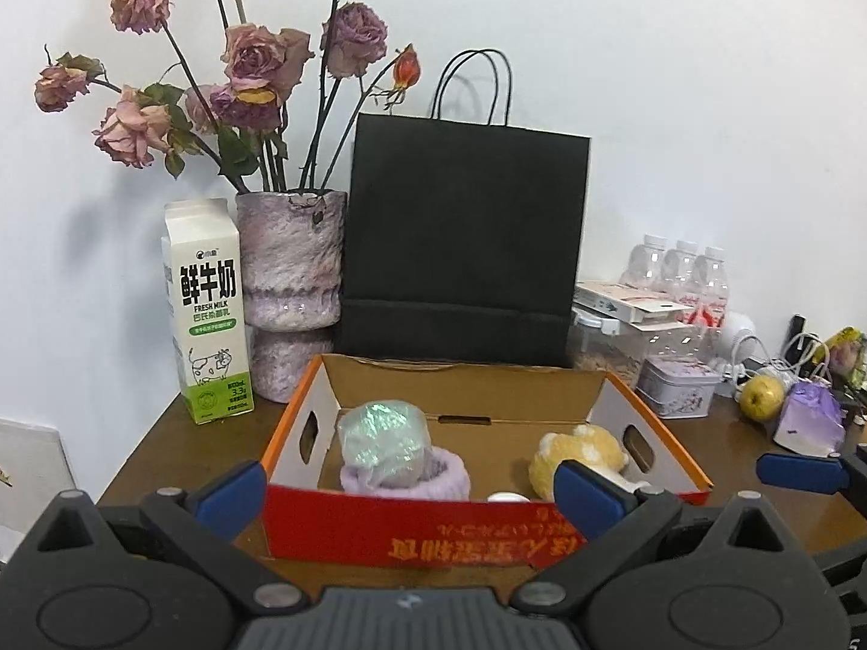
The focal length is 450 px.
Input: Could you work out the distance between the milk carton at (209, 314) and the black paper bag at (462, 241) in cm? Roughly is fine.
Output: roughly 27 cm
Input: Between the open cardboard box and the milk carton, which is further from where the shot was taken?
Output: the milk carton
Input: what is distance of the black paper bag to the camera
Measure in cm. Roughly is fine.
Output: roughly 46 cm
